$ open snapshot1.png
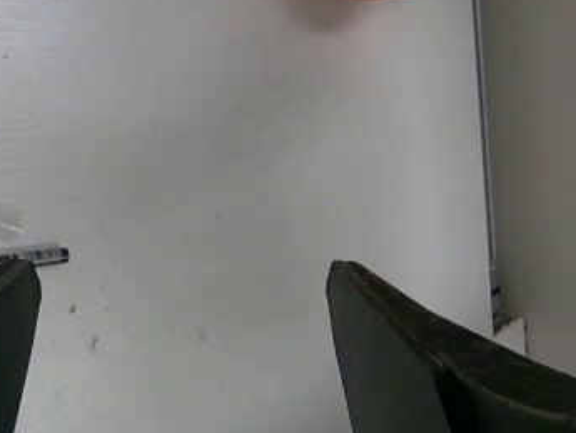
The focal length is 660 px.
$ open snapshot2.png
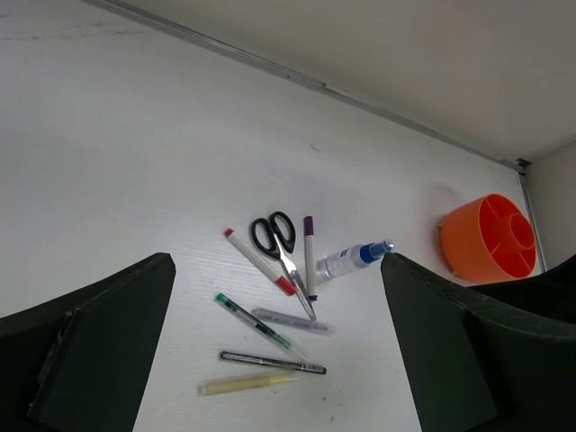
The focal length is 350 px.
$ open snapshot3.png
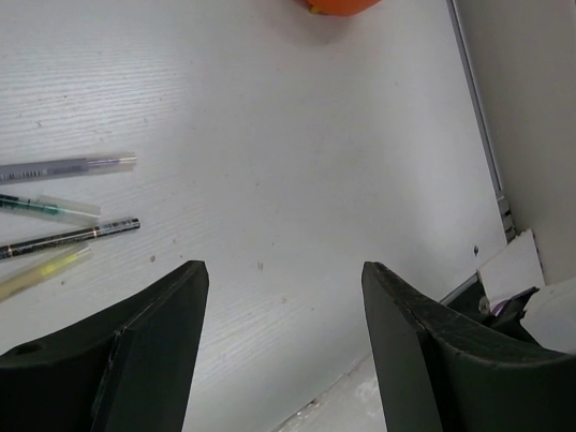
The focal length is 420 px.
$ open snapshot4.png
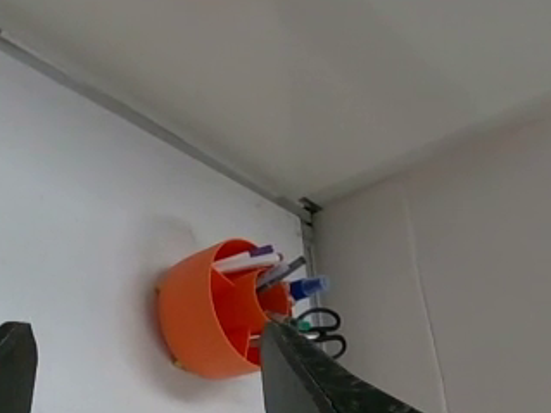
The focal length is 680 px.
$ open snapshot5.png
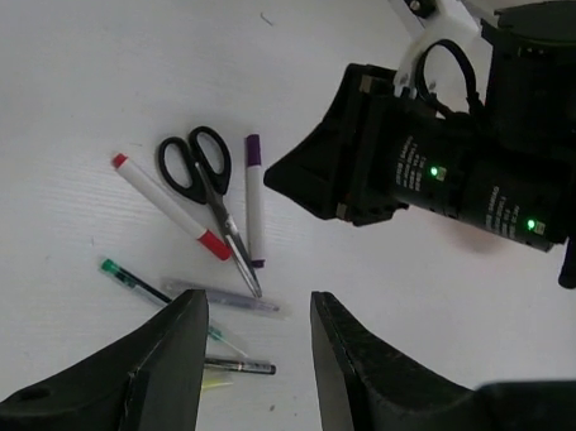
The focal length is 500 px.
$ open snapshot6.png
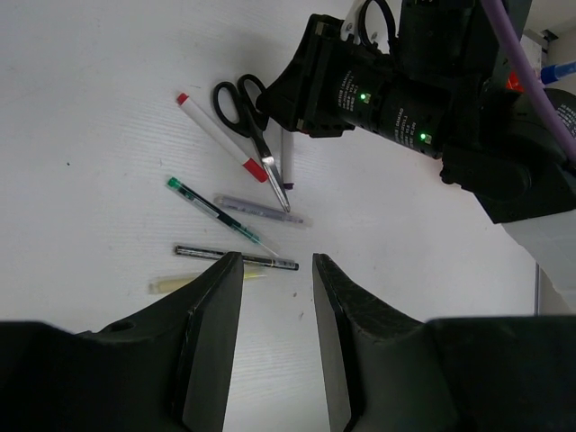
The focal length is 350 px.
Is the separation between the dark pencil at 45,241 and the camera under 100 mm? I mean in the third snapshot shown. Nope.
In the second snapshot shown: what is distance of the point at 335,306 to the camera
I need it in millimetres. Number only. 500
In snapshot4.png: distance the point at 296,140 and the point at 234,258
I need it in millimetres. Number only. 264
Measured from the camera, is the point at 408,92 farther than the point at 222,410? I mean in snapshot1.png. Yep.
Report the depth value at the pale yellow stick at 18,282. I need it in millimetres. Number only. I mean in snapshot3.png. 305
